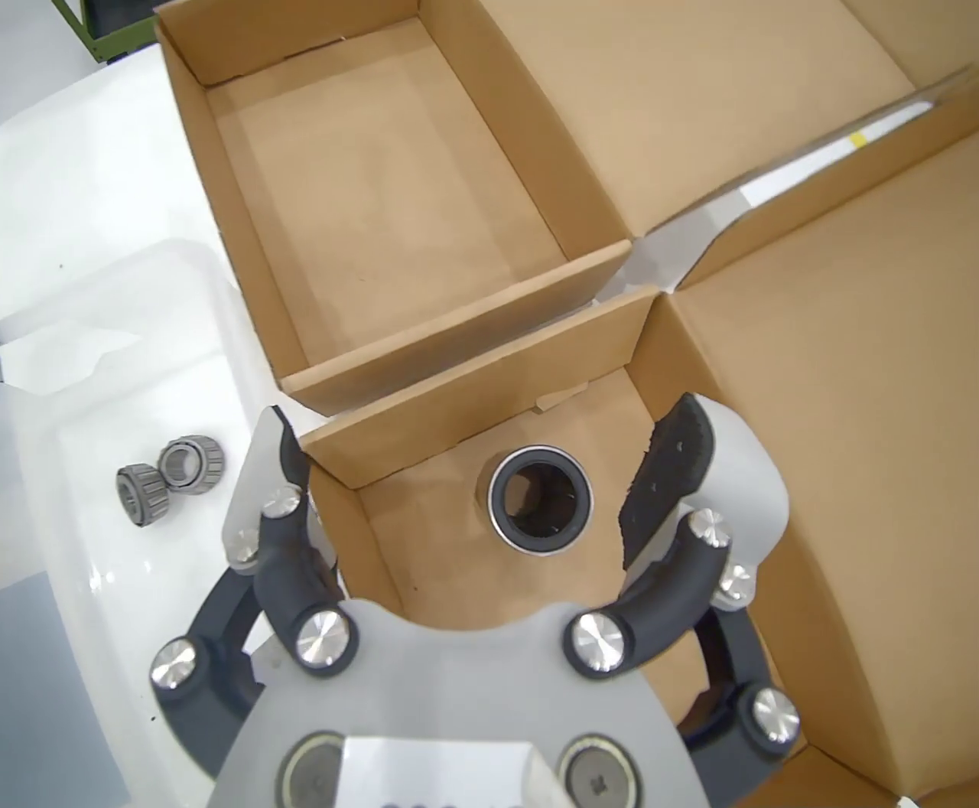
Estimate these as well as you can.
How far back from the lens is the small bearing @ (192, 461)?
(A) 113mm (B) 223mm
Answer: (B) 223mm
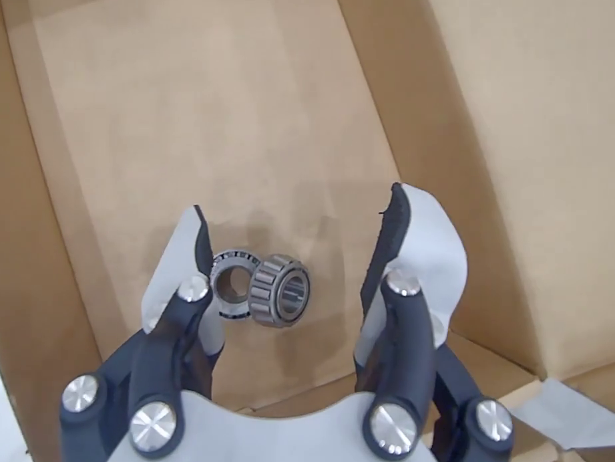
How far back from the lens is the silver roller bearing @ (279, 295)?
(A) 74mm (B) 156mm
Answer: (B) 156mm
